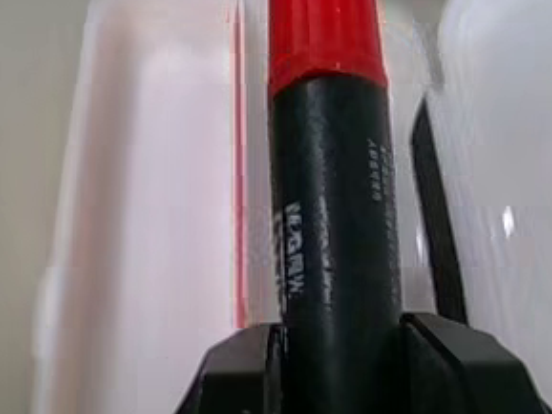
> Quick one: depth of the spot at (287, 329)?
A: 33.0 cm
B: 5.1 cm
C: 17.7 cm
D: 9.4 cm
D
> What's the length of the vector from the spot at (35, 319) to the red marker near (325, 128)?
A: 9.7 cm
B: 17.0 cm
A
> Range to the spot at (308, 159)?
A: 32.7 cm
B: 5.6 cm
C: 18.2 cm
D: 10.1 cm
D
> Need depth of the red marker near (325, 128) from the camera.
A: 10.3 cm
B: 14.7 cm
A
